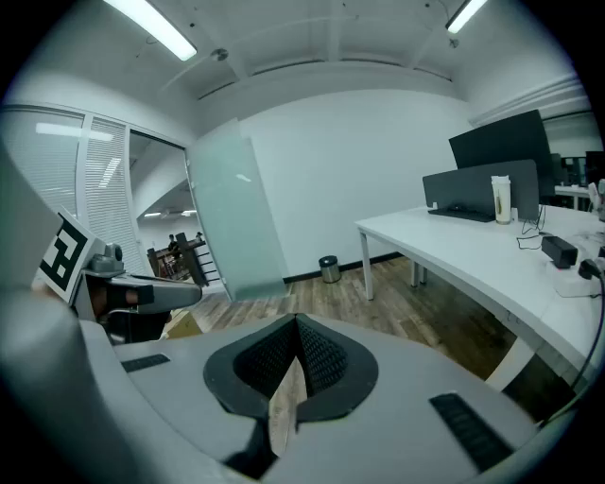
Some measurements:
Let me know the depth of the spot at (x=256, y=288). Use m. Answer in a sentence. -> I'd estimate 1.84 m.
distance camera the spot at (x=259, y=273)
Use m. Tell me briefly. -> About 1.79 m from the camera.
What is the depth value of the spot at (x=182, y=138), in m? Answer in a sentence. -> I'd say 1.50 m.
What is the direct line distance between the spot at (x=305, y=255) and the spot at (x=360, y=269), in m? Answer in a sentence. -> My estimate is 0.77 m.
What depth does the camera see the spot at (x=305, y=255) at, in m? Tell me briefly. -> Around 1.95 m.
